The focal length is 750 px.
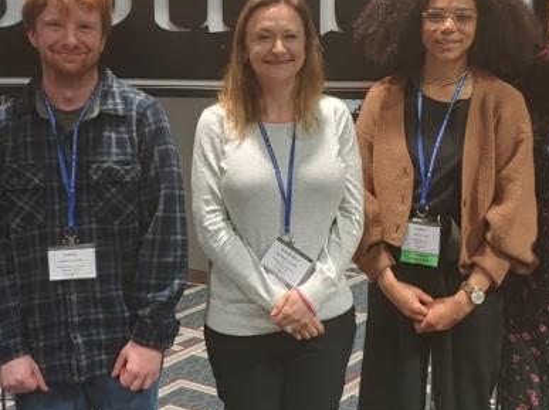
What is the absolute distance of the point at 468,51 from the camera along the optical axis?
6.12 feet

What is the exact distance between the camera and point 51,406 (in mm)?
1709

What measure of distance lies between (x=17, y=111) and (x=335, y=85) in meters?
0.95

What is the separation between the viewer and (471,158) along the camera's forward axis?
5.85 feet

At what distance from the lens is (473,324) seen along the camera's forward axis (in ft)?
6.12

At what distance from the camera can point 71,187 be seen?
5.29 feet

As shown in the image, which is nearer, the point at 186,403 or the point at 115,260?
the point at 115,260

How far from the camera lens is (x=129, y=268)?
1.68 m

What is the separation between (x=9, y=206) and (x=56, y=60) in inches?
13.1

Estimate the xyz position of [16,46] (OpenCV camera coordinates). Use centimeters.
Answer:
(-74, -46, 214)

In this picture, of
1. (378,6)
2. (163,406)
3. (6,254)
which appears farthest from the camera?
(163,406)

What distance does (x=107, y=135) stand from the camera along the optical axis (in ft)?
5.37

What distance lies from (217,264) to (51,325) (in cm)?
39

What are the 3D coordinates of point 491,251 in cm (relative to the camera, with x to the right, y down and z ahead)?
(52, 11, 181)

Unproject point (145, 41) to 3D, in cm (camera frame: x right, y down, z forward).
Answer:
(-38, -48, 218)

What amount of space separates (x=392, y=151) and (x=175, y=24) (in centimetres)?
78

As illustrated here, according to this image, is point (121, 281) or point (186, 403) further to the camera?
point (186, 403)

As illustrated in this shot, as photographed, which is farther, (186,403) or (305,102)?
(186,403)

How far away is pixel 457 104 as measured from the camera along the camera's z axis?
71.8 inches

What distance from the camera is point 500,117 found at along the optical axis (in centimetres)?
180

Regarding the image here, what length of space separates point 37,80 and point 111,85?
6.4 inches

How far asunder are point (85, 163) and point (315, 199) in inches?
20.4

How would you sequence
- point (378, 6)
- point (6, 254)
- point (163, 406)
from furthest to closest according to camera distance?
point (163, 406), point (378, 6), point (6, 254)
